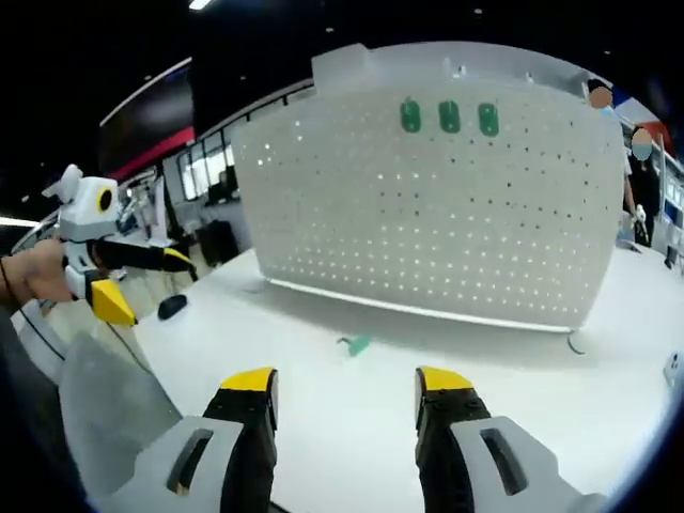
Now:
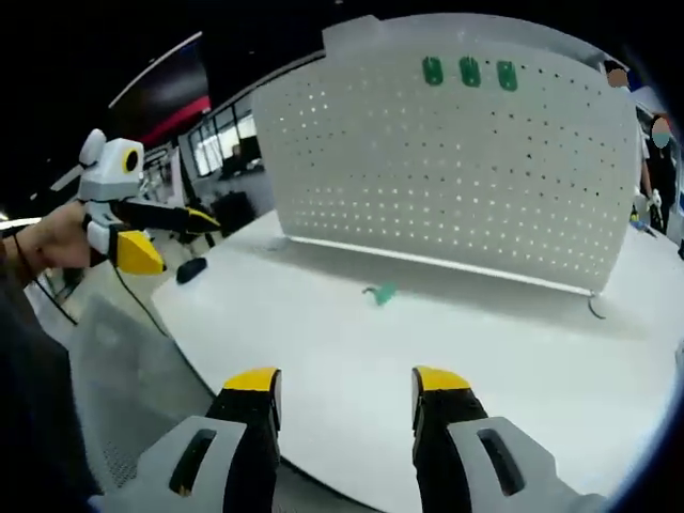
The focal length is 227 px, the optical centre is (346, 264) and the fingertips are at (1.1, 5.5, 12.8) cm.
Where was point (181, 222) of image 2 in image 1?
[157, 261]
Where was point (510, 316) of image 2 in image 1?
[485, 361]
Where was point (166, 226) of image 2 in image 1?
[142, 264]
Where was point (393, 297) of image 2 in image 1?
[367, 347]
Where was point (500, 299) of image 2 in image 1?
[474, 344]
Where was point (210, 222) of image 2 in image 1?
[185, 262]
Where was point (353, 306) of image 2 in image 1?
[328, 356]
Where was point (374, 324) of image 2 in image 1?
[349, 375]
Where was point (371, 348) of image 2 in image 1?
[345, 399]
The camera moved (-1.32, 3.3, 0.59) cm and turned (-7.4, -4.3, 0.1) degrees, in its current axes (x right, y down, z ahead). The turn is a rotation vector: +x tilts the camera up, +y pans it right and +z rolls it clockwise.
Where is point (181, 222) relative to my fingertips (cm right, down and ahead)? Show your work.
Match in image 1: (157, 261)
Lens distortion: too large to triangulate
Depth ≈ 21.6 cm
Right of the camera ≈ -19.8 cm
Down from the camera ≈ -5.0 cm
From the fingertips = (right, down, depth) - fingertips = (-19.8, -5.0, 21.6) - (1.1, 5.5, 12.8) = (-20.9, -10.5, 8.8) cm
Would closing now pinch that exact spot? no
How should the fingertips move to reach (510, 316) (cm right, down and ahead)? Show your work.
Match in image 1: (485, 361)
Lens distortion: too large to triangulate
Depth ≈ 25.2 cm
Right of the camera ≈ 23.0 cm
Down from the camera ≈ 7.4 cm
From the fingertips = (right, down, depth) - fingertips = (23.0, 7.4, 25.2) - (1.1, 5.5, 12.8) = (21.9, 1.9, 12.4) cm
Would closing now pinch that exact spot? no
